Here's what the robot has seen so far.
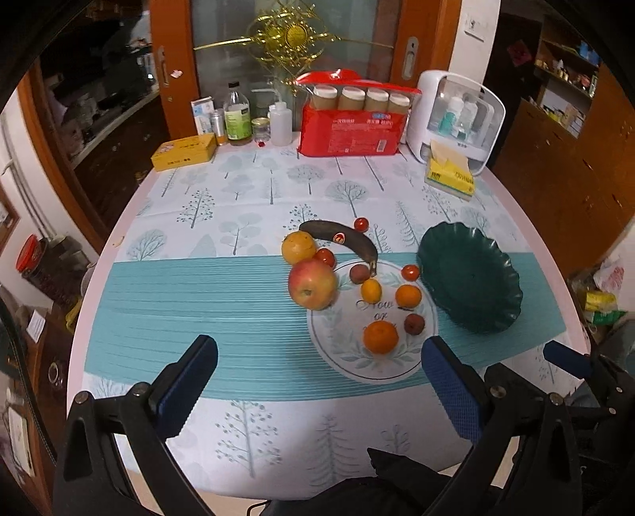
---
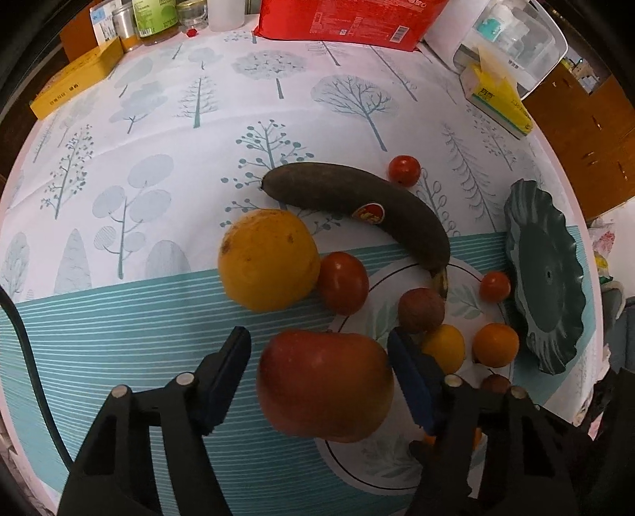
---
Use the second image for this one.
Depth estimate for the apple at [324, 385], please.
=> The z-distance from the camera to the apple at [324, 385] is 0.086 meters.
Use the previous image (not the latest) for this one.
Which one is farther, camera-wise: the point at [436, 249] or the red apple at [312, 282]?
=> Of the point at [436, 249] and the red apple at [312, 282], the more remote from the camera is the point at [436, 249].
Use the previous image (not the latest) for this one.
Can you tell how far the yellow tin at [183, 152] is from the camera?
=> The estimated depth of the yellow tin at [183, 152] from the camera is 0.541 meters.
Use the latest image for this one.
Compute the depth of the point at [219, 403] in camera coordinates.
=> The point at [219, 403] lies at roughly 0.074 meters from the camera.
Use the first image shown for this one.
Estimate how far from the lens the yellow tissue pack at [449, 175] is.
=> The yellow tissue pack at [449, 175] lies at roughly 0.517 meters from the camera.
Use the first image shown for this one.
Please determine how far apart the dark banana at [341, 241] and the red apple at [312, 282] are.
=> The Euclidean distance from the dark banana at [341, 241] to the red apple at [312, 282] measures 0.121 meters.
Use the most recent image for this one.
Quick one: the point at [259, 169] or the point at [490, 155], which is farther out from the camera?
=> Between the point at [490, 155] and the point at [259, 169], the greater distance from the camera belongs to the point at [490, 155].
